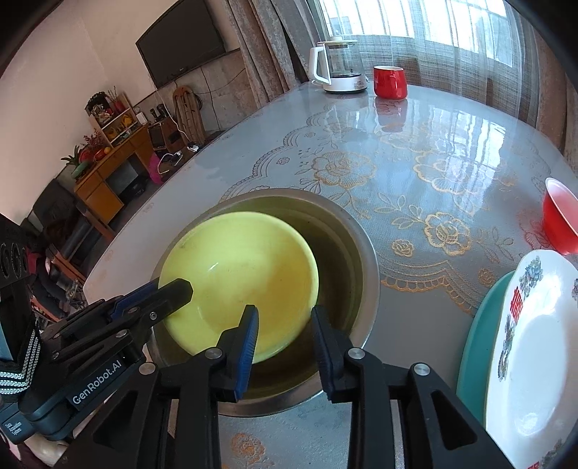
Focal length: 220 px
How much farther off is the point at column 113, row 234 than the point at column 329, row 394?
183.8 cm
Now determine: the point at column 285, row 306 or the point at column 186, row 393, which is farther from the camera?
the point at column 285, row 306
How much farther than the point at column 175, row 279 is the point at column 318, row 97 from the camera?
36.1 cm
